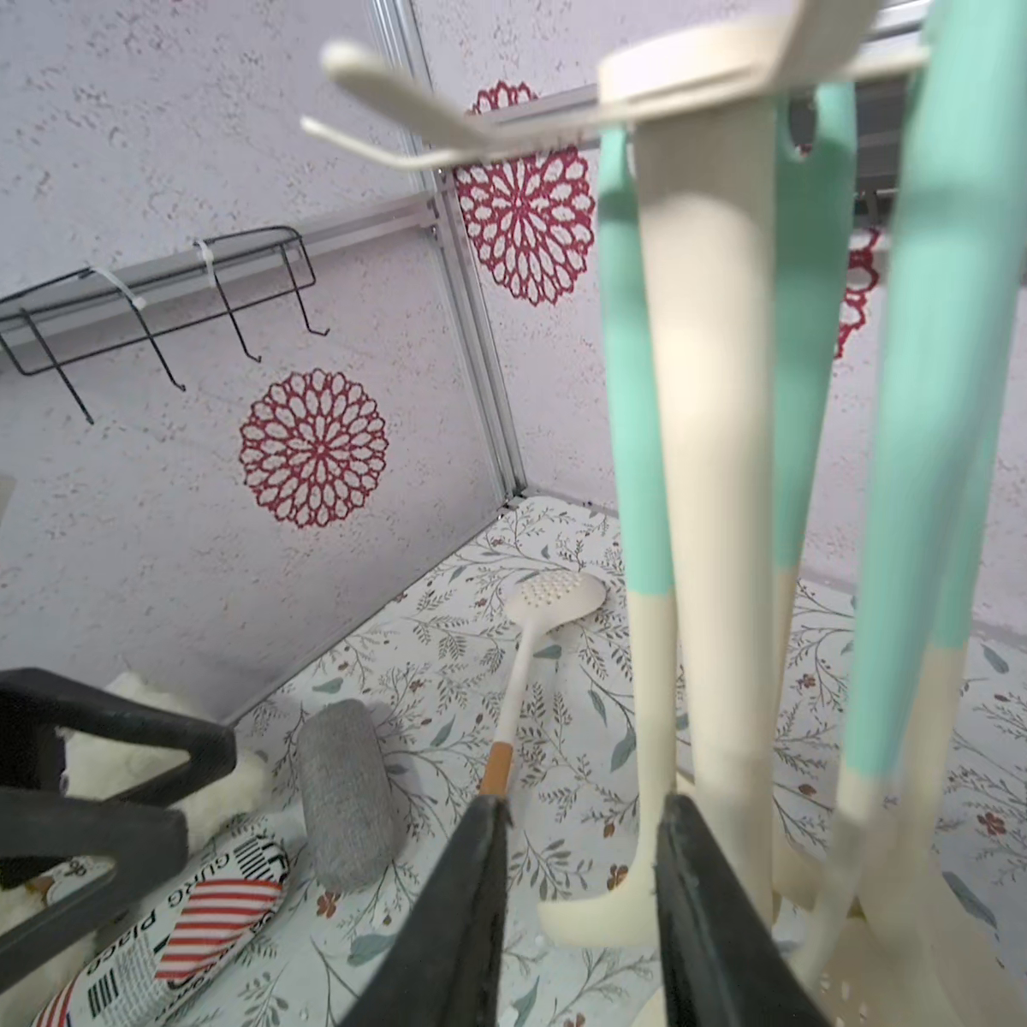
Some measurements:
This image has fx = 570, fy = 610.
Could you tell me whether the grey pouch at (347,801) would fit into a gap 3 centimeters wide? No
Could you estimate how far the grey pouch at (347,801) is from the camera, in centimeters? 43.3 centimeters
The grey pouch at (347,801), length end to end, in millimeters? 152 millimeters
